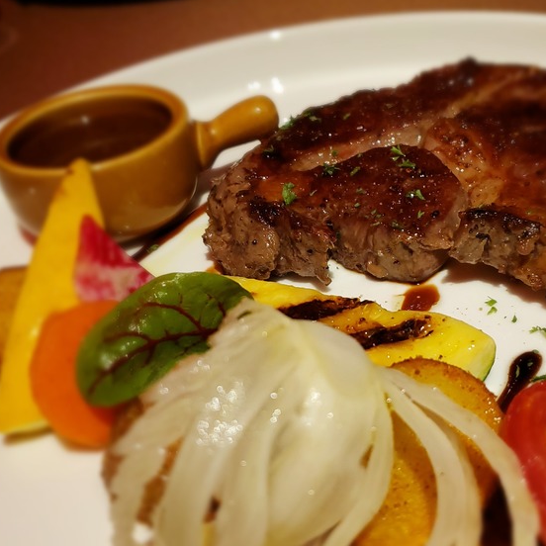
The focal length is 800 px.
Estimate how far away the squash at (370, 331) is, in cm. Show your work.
Endpoints: (253, 299), (495, 346)
True span ≈ 5.8 cm
Span in the image = √((495 − 253)² + (346 − 299)²) = 247 px
Distance from the camera = focal length × true span / span in the image = 800 × 5.8 / 247 = 18.8 cm
